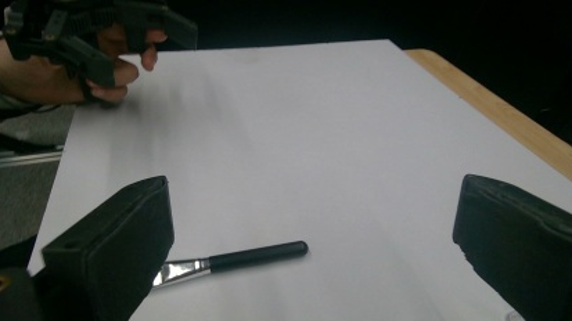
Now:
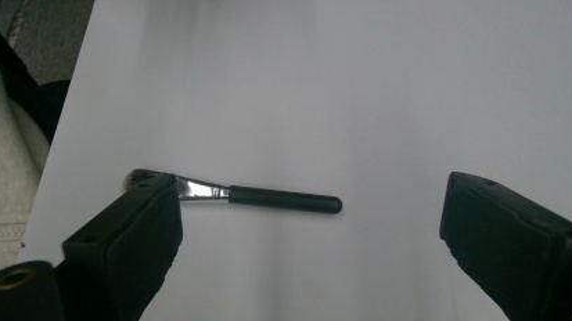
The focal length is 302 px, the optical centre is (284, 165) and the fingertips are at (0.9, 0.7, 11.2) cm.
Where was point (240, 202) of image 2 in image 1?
[220, 269]
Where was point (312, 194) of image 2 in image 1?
[280, 244]
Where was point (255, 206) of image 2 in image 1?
[235, 270]
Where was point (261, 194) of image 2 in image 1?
[236, 255]
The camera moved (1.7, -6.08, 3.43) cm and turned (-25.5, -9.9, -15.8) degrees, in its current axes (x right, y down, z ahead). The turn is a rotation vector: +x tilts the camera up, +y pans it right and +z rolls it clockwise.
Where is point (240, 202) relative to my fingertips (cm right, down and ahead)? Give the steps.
Match in image 1: (220, 269)
Lens distortion: small
With the camera's turn undone = (220, 269) rotated by (25.5, 9.9, 15.8) degrees = (269, 118)
Disparity in y = 118 - 202 = -84 px
Pixels from centre = 118 - 165 = -47 px
Depth = (focal length × move down - pixels from centre × move ahead) / disparity = (302 × (-6.08) - (-47) × 3.43) / (-84) = (-1836.16 - (-161.21)) / (-84) = -1674.95 / (-84) = 19.9 cm
Right of the camera = (x - centre x) × depth / focal length = (240 - 284) × 19.9 / 302 = -2.9 cm
Down from the camera = (y - centre y) × depth / focal length = (202 - 165) × 19.9 / 302 = 2.4 cm
From the fingertips = (right, down, depth) - fingertips = (-2.9, 2.4, 19.9) - (0.9, 0.7, 11.2) = (-3.8, 1.7, 8.7) cm
Between the fingers? no
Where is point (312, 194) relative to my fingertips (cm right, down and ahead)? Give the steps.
Match in image 1: (280, 244)
Lens distortion: small
With the camera's turn undone = (280, 244) rotated by (25.5, 9.9, 15.8) degrees = (330, 112)
Disparity in y = 112 - 194 = -82 px
Pixels from centre = 112 - 165 = -53 px
Depth = (focal length × move down - pixels from centre × move ahead) / disparity = (302 × (-6.08) - (-53) × 3.43) / (-82) = (-1836.16 - (-181.79)) / (-82) = -1654.37 / (-82) = 20.2 cm
Right of the camera = (x - centre x) × depth / focal length = (312 - 284) × 20.2 / 302 = 1.9 cm
Down from the camera = (y - centre y) × depth / focal length = (194 - 165) × 20.2 / 302 = 1.9 cm
From the fingertips = (right, down, depth) - fingertips = (1.9, 1.9, 20.2) - (0.9, 0.7, 11.2) = (1.0, 1.2, 9.0) cm
Between the fingers? no
